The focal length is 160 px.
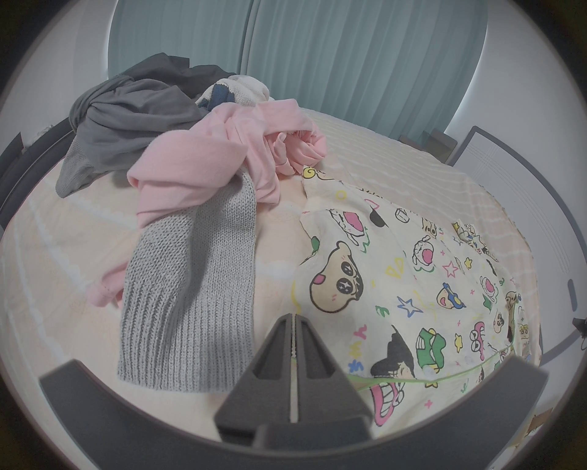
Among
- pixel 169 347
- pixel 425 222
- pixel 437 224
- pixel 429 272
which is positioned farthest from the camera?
pixel 437 224

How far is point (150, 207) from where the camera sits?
0.070 m

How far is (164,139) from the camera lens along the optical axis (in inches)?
2.51

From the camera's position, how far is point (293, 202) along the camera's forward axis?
18.4 centimetres

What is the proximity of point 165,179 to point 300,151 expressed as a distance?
17.1cm

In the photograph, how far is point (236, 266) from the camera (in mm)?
116

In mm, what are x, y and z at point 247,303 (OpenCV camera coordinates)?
(-32, 48, 103)

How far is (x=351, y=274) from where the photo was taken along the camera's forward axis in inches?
4.01

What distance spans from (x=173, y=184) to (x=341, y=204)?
0.153 metres

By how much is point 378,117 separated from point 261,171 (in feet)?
4.590

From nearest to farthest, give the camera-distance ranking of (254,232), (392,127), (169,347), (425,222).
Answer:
(169,347), (254,232), (425,222), (392,127)

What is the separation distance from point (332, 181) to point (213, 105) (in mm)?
180

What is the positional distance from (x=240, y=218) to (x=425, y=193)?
469 mm

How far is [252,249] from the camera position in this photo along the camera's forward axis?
12.5 centimetres

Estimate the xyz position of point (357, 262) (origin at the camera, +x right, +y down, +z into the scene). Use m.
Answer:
(0.050, 0.022, 0.117)

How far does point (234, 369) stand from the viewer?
0.074m

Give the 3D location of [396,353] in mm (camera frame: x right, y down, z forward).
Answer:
(70, 80, 79)

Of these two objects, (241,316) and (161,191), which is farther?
(241,316)

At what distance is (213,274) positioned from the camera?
10.6cm

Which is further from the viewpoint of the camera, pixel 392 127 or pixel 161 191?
pixel 392 127

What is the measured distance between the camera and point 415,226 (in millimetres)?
199

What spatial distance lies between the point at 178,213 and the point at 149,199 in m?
0.019

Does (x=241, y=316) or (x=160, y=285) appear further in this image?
(x=241, y=316)
